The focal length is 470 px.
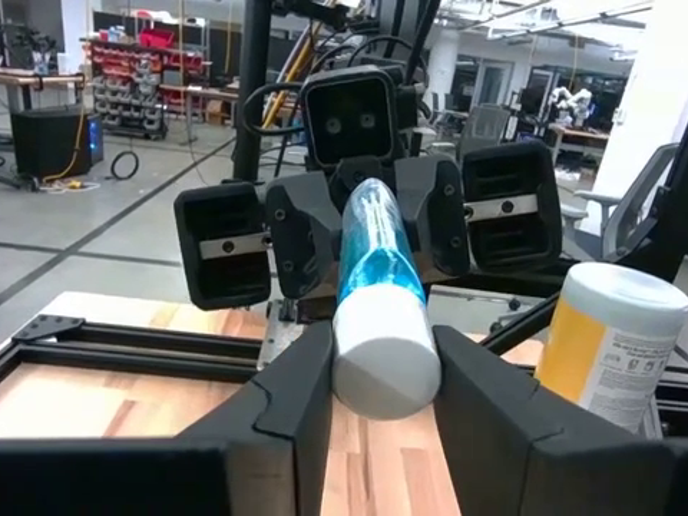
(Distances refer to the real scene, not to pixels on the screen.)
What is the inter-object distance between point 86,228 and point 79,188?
949 millimetres

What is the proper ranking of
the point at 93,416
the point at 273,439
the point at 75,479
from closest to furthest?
the point at 75,479 → the point at 273,439 → the point at 93,416

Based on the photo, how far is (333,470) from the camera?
45.6 cm

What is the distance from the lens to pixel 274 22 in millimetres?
1056

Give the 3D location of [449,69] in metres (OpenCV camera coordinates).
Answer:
(1.055, -1.888, 4.669)

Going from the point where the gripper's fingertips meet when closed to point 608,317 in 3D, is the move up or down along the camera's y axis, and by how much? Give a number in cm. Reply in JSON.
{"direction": "down", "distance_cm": 3.4}

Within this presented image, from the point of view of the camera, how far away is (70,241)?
2860mm

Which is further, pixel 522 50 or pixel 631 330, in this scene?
pixel 522 50

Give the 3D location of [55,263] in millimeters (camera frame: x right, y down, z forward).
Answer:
(-1635, 29, 2588)

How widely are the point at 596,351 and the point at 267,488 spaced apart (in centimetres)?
45.9

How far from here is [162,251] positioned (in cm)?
291.5

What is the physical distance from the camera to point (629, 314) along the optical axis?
41.1 centimetres

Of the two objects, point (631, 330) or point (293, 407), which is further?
point (631, 330)

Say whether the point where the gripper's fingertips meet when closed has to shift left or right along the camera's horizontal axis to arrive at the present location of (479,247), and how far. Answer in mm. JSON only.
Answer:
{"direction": "right", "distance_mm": 61}

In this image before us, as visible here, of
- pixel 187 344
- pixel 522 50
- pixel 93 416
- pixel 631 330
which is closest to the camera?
pixel 631 330

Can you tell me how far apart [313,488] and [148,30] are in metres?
5.681

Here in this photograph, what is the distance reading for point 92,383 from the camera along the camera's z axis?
52.2cm

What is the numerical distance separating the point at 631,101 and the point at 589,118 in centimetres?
134.6

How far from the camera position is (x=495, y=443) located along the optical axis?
0.070 metres

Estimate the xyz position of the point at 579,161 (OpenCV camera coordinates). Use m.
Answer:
(2.581, -1.058, 5.099)

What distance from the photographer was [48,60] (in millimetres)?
4203

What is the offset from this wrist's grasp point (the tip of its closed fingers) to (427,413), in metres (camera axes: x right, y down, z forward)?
(0.092, 0.166, 0.446)

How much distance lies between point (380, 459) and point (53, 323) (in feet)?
1.462

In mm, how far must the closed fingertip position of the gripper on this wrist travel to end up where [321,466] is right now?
32

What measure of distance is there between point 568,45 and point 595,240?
10.711 ft

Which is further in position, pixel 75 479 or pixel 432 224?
pixel 432 224

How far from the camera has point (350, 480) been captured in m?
0.448
